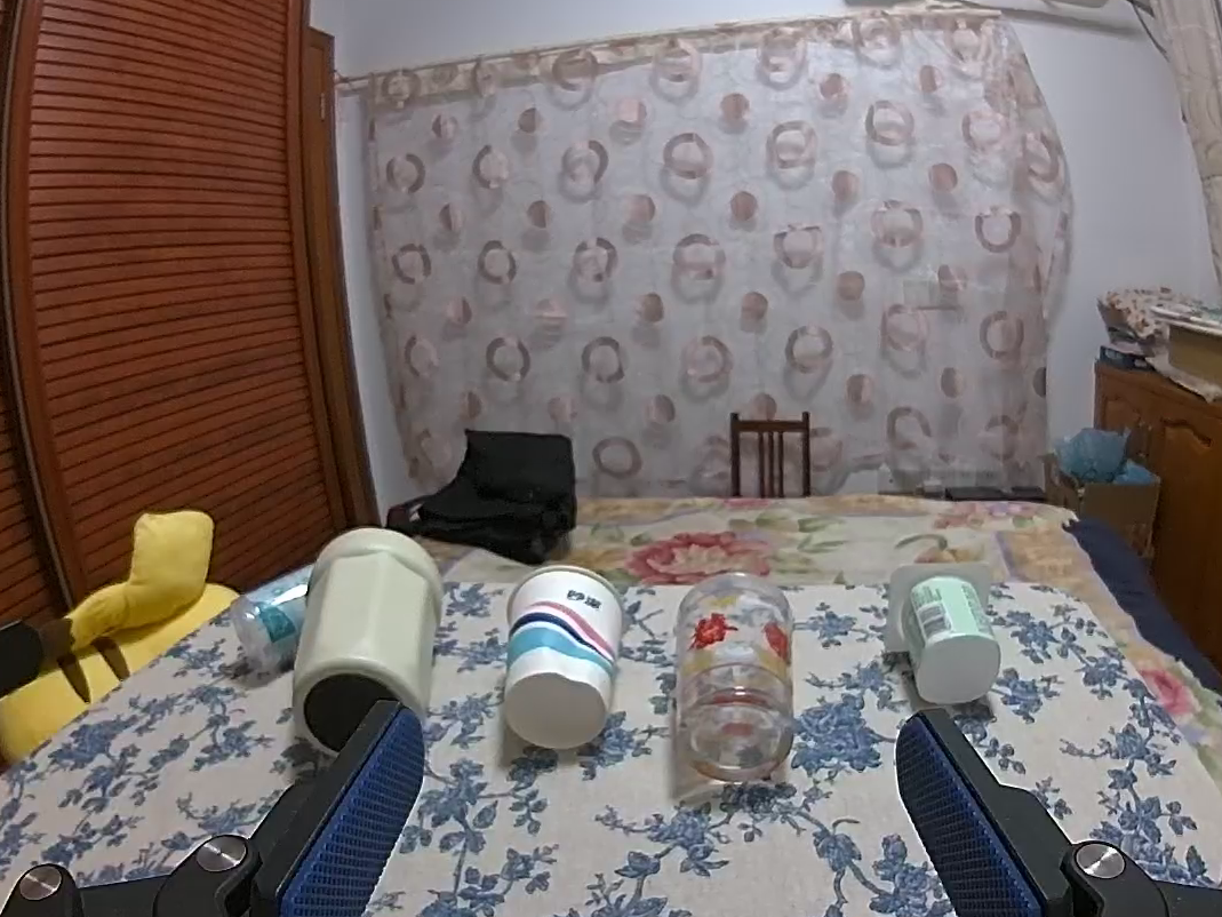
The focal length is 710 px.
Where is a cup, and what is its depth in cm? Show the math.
Location: (561, 612)
Opposite edges: (508, 654), (617, 660)
Size in pixels = √((617 - 508)² + (660 - 654)²) = 109 px
Real size ≈ 5.5 cm
Distance from the camera = focal length · real size / size in pixels = 710 · 5.5 / 109 = 35.8 cm
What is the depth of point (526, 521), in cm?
130.0
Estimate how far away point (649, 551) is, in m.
1.33
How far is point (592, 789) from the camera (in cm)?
30.9
